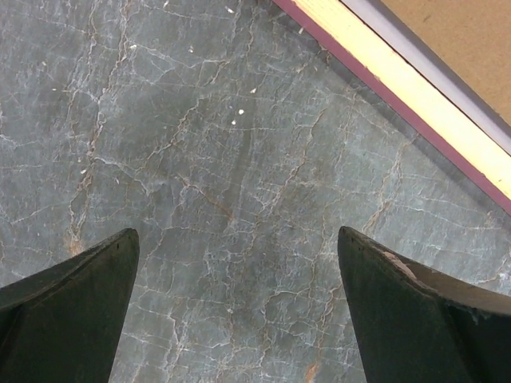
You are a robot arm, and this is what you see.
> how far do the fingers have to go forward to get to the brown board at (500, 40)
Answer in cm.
9.7 cm in the pointing direction.
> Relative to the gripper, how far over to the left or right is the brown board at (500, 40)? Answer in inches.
Maybe 5.6 in to the right.
